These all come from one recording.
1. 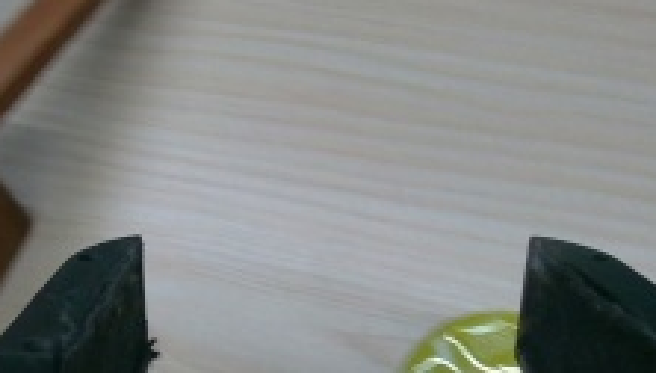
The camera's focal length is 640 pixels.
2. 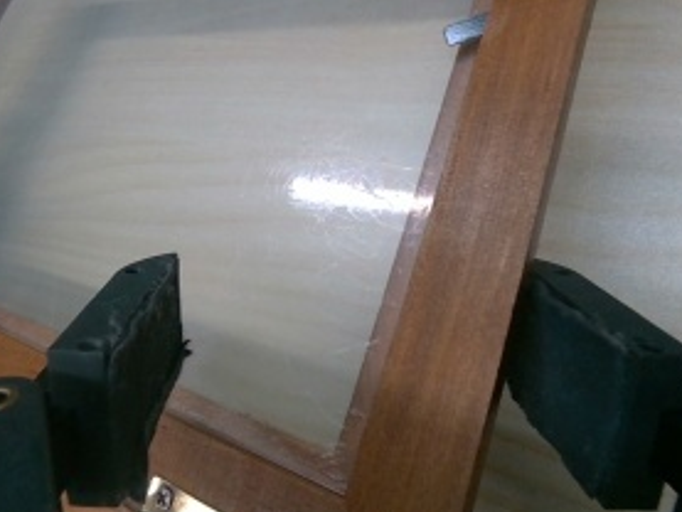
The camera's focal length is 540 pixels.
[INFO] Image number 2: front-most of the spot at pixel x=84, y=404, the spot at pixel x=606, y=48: spot at pixel x=84, y=404
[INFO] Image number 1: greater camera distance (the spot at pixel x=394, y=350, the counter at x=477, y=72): counter at x=477, y=72
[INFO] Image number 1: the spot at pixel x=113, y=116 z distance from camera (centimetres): 24
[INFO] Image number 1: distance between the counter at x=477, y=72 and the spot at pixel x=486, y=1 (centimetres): 4
